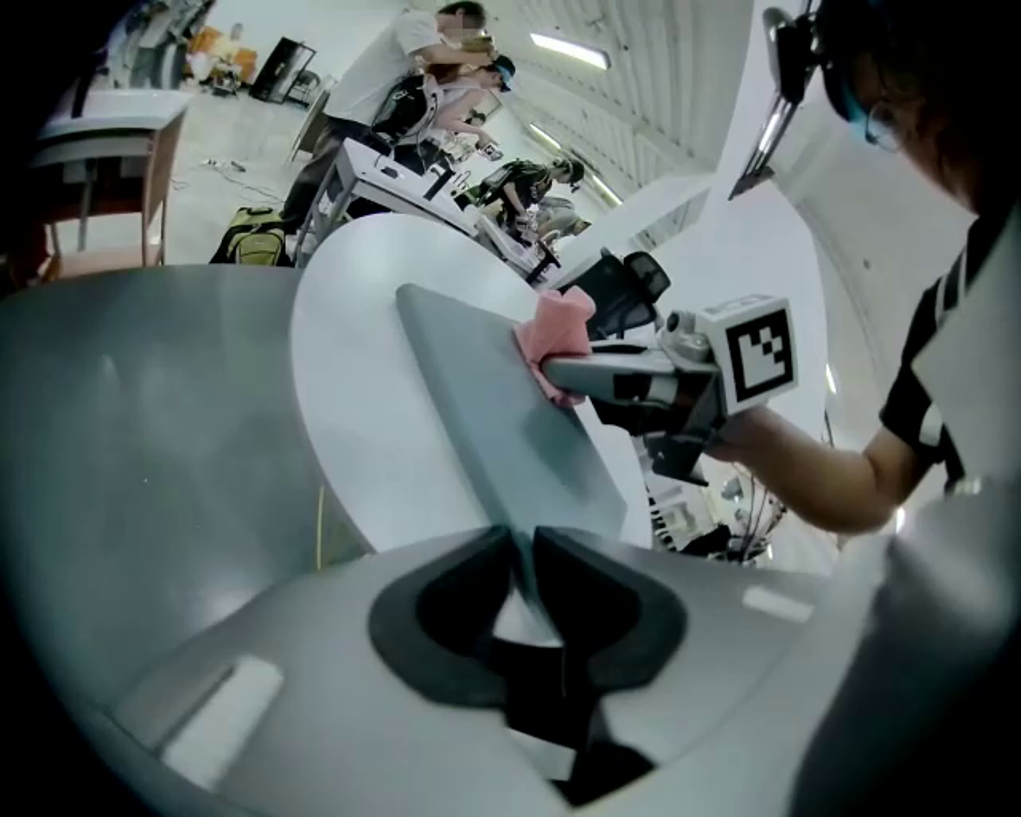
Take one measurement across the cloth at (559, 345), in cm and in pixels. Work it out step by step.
Physical size ~ 6.2 cm
Opposite edges: (517, 340), (589, 349)
Apparent size = sqrt((589 - 517)**2 + (349 - 340)**2) = 73 px
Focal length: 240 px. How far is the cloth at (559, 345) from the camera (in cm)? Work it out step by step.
Depth = focal length * physical size / apparent size = 240 * 6.2 / 73 = 20.4 cm
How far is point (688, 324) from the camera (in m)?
0.17
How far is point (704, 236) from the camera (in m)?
2.08
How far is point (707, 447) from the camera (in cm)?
17.7
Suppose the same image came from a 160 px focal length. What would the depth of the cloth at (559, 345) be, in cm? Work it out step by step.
Depth = focal length * physical size / apparent size = 160 * 6.2 / 73 = 13.6 cm
